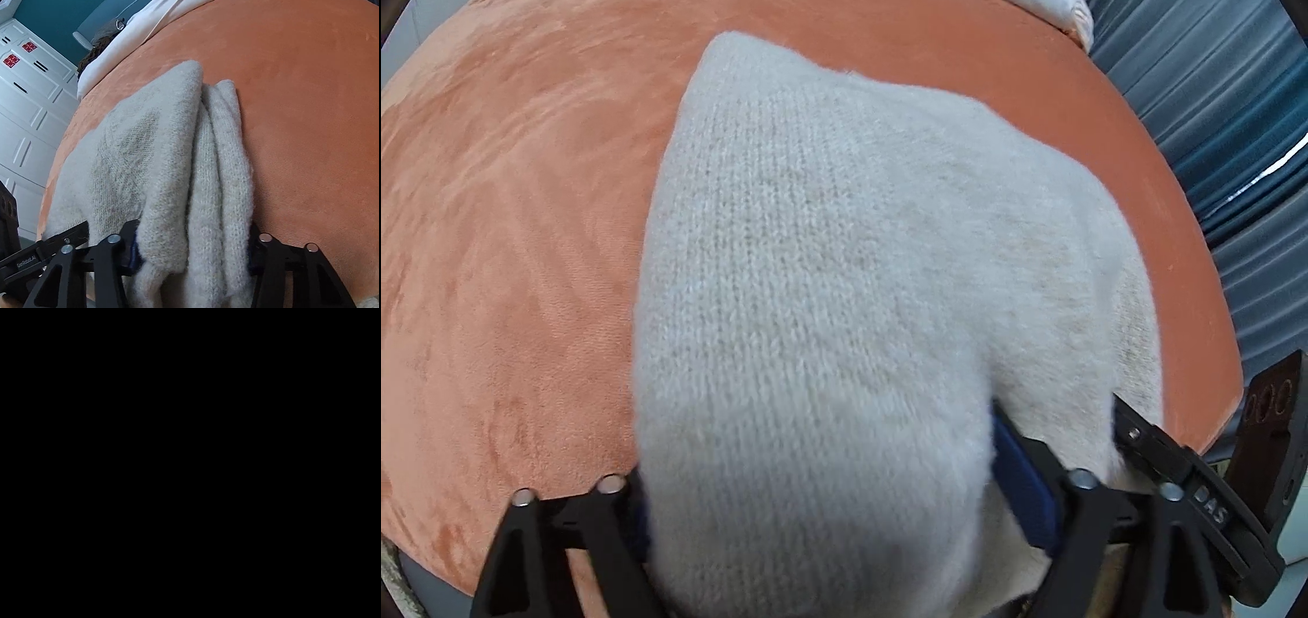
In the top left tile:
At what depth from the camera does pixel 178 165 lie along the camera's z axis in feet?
0.318

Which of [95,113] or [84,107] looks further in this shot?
[84,107]

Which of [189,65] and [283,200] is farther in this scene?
[189,65]

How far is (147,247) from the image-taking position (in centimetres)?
7.4

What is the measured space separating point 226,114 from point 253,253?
105mm

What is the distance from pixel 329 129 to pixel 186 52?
31.6cm

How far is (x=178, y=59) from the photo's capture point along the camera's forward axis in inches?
12.41

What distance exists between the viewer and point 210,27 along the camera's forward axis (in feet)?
1.147

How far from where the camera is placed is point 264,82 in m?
0.161

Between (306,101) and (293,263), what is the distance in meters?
0.136

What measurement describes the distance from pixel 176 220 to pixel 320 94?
167mm

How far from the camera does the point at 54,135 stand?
1.192 meters

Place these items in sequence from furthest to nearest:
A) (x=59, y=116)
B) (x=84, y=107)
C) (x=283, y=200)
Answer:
(x=59, y=116)
(x=84, y=107)
(x=283, y=200)

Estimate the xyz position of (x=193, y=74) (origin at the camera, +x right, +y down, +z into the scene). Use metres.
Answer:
(0.003, -0.075, 0.145)

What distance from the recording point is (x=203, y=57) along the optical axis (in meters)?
0.260

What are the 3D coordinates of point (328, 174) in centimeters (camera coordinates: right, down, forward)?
(10.1, 1.2, 9.0)

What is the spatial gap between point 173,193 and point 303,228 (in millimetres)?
89

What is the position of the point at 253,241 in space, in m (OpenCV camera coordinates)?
(0.036, 0.048, 0.079)

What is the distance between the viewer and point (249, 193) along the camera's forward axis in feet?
0.303

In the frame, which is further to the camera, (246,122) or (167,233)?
(246,122)

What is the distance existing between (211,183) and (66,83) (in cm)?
216.2

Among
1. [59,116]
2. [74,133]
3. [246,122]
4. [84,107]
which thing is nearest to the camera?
[246,122]

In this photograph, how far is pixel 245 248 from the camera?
7.5 cm
